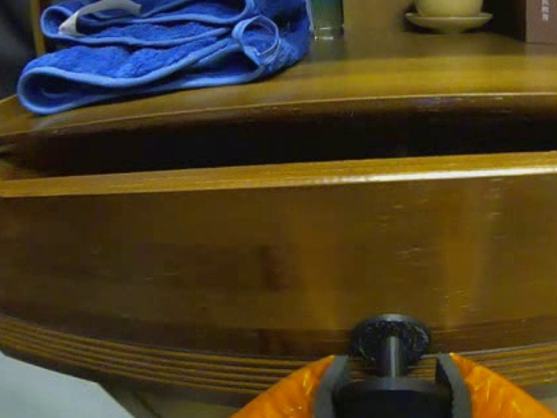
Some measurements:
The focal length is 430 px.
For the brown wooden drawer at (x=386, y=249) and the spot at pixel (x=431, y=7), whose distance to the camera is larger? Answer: The spot at pixel (x=431, y=7) is the more distant one.
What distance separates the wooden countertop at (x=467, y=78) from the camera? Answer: The wooden countertop at (x=467, y=78) sits about 17.4 cm away.
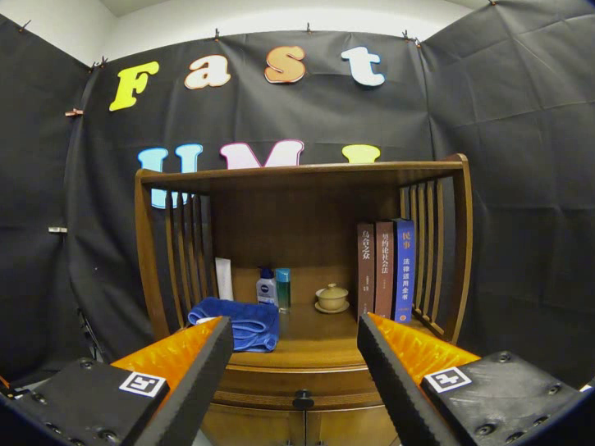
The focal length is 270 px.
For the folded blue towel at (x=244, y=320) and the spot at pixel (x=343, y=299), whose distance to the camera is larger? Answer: The spot at pixel (x=343, y=299) is the more distant one.
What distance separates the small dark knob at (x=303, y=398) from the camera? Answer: The small dark knob at (x=303, y=398) sits about 38.0 cm away.
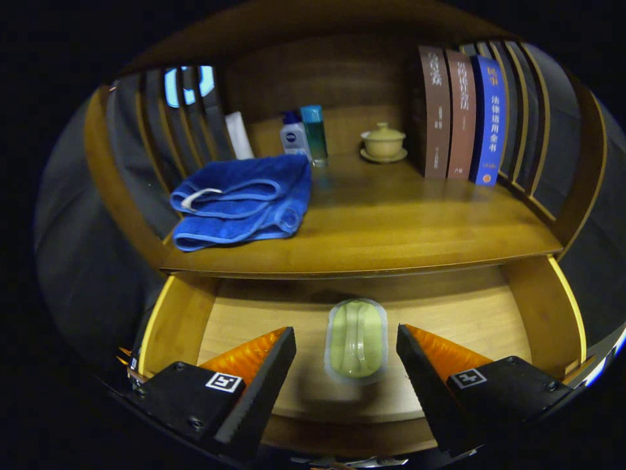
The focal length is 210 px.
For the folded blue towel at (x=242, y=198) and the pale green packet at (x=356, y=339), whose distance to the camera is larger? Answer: The folded blue towel is the more distant one.
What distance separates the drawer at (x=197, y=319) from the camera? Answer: The drawer at (x=197, y=319) sits about 27.0 cm away.
